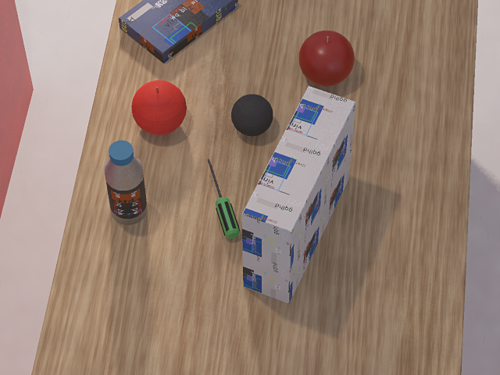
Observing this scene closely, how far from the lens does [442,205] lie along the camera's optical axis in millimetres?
1907

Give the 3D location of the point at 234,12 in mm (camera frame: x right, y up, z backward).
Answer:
(-22, 253, -2094)

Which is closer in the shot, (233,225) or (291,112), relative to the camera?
(233,225)

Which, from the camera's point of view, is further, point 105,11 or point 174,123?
point 105,11

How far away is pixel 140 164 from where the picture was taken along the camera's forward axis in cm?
182.5

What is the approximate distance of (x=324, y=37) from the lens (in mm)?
1975

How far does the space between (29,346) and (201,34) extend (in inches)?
36.00

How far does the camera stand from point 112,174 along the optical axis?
5.943ft

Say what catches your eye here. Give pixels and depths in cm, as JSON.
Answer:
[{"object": "box", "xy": [297, 194], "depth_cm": 171.2}, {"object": "ball", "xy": [251, 115], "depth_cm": 192.7}]

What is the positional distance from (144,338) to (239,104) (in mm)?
349

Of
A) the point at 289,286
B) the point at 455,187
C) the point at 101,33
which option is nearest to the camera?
the point at 289,286

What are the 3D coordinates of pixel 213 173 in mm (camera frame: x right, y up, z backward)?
(-48, 19, -1924)

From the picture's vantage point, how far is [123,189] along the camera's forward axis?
71.80 inches

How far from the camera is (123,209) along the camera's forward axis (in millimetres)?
1863

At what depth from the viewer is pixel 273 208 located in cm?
170.2

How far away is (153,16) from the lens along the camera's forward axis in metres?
2.059

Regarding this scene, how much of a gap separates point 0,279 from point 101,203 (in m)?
0.966

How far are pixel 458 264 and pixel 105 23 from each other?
1517 mm
